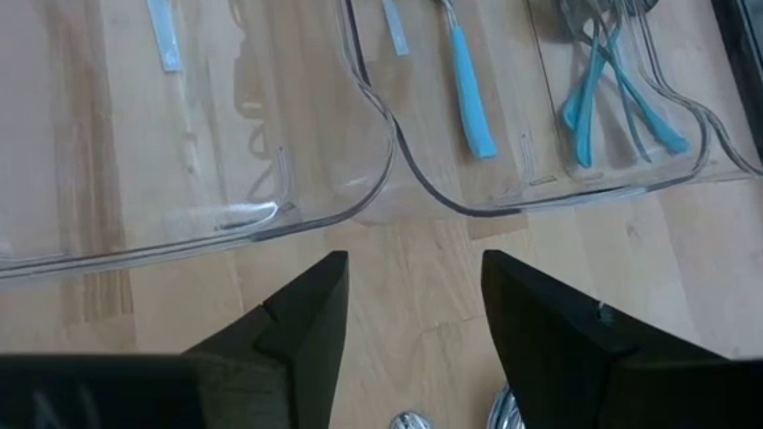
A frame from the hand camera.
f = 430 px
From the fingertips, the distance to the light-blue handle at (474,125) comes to 7.5 inches.
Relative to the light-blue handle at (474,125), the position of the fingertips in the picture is lower.
